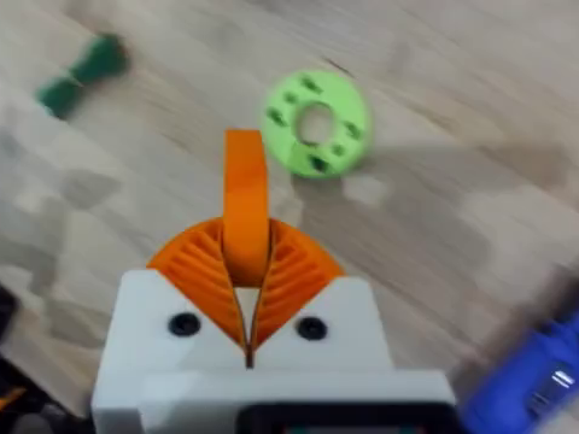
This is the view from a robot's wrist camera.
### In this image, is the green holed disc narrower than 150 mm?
Yes

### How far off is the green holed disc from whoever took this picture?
380 mm

